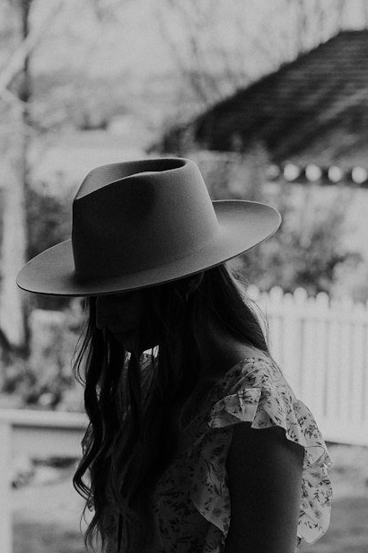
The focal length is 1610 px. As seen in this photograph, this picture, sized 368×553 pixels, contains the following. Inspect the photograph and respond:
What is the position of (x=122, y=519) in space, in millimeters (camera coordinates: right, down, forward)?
(-64, 253, 1672)

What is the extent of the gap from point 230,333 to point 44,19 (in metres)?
11.6

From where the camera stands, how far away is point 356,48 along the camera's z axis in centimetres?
1472

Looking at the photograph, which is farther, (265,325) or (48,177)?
(48,177)

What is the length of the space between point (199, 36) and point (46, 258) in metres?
12.1

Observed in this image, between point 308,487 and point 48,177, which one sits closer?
point 308,487

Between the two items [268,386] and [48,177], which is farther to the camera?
[48,177]

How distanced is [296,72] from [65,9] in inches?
91.2

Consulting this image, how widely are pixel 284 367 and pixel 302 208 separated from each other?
164 cm

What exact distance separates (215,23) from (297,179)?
1.64 meters

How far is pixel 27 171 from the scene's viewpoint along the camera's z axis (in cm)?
1275

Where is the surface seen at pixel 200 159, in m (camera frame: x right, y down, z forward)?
(0.13, -0.95, 13.30)

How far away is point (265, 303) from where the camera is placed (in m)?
12.0

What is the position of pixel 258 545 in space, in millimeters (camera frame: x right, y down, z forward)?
(69, 250, 1492)

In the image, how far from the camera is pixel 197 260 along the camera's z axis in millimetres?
1594

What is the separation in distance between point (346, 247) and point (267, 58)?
2.28 m

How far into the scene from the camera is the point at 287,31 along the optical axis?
14435 mm

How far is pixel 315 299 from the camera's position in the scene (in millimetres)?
12426

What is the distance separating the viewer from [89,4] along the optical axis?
1322cm

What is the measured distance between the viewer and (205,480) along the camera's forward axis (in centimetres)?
153

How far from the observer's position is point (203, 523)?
159cm
